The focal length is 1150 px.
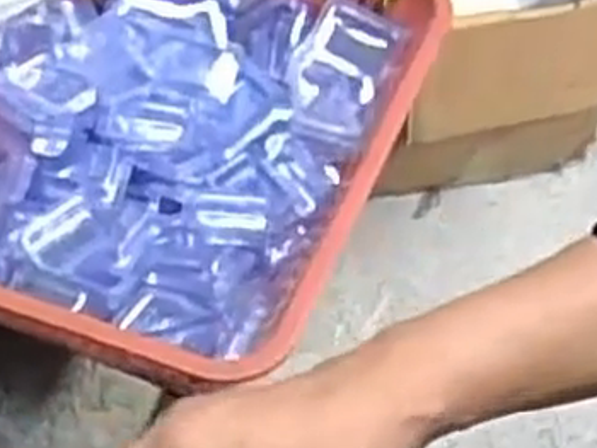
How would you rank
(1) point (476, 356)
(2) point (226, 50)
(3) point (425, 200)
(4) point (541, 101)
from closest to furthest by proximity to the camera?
1. (1) point (476, 356)
2. (2) point (226, 50)
3. (4) point (541, 101)
4. (3) point (425, 200)

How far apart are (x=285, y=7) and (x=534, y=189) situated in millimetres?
554

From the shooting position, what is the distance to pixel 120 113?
1057 millimetres

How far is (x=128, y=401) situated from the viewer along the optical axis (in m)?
1.22

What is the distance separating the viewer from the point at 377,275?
1.46 metres

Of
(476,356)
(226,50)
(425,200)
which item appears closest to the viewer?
(476,356)

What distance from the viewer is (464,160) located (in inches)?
57.45

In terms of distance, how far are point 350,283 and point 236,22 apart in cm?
42.0

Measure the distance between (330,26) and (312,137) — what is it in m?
0.12

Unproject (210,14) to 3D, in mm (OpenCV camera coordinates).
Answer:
(-84, -199, 1103)

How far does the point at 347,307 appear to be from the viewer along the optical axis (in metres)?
1.41

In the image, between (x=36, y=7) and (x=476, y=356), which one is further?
(x=36, y=7)

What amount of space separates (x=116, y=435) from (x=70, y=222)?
0.33 metres

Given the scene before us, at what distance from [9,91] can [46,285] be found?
18.5 cm

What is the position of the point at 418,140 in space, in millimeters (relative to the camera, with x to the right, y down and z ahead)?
(137, -95, 1334)

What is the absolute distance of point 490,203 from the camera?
1554 millimetres

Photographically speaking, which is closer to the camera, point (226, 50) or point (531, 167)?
point (226, 50)

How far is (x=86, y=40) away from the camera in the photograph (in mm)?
1067

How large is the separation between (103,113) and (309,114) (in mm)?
211

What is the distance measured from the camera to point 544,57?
4.295ft

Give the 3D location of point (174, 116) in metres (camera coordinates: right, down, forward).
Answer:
(-0.116, -0.100, 1.078)

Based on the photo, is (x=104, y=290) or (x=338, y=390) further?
(x=104, y=290)

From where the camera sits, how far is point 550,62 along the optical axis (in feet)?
4.32
